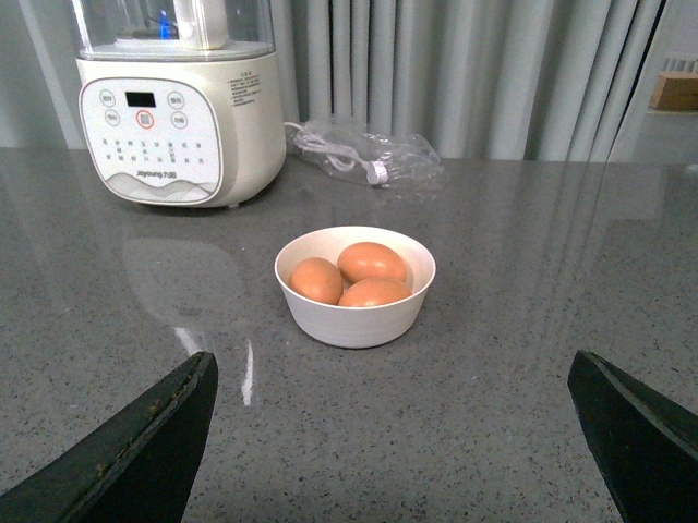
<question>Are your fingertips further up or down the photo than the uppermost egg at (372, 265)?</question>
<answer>down</answer>
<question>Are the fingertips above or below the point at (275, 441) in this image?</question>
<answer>above</answer>
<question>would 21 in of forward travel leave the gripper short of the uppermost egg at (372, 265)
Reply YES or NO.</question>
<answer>NO</answer>
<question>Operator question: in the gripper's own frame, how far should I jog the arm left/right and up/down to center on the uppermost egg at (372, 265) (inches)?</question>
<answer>right by 0.3 in, down by 4.0 in</answer>
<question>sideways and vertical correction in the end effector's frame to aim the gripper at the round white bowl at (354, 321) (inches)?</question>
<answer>left by 0.2 in, down by 4.1 in</answer>
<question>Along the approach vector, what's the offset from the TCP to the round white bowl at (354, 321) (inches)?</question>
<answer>6.0 in</answer>
